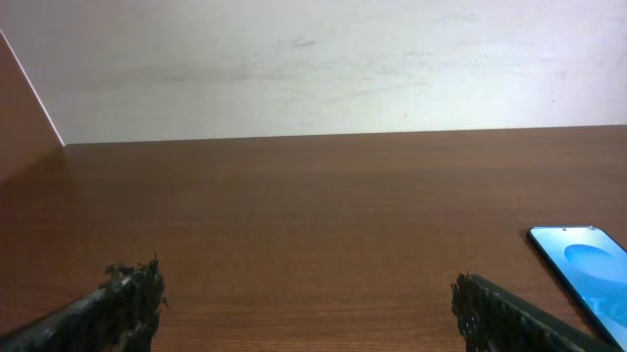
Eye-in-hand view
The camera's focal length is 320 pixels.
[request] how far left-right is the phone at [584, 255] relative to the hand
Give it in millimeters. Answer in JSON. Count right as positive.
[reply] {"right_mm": 270}
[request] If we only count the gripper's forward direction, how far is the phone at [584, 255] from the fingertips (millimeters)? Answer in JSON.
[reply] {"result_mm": 178}
